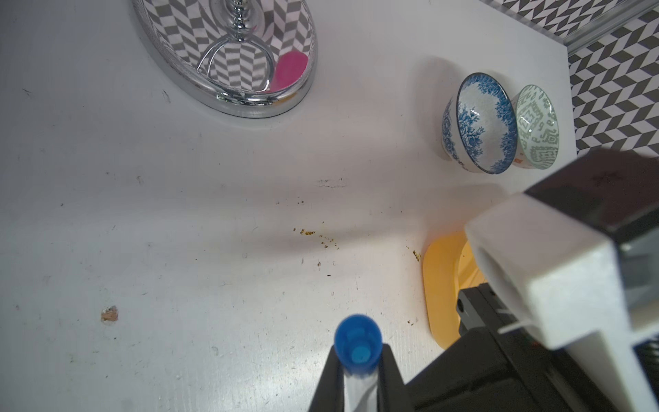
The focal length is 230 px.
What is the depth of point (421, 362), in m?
0.302
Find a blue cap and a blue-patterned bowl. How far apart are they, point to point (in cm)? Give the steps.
Blue cap: at (358, 336), depth ~ 8.5 cm
Blue-patterned bowl: at (479, 123), depth ~ 34.9 cm
Difference across the image ~ 26.3 cm
Depth difference = 34.9 - 8.5 = 26.4 cm
Distance = sqrt(difference across the image**2 + depth difference**2) = sqrt(26.3**2 + 26.4**2) = 37.3 cm
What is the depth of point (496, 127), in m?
0.339
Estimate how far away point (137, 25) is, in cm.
19.1
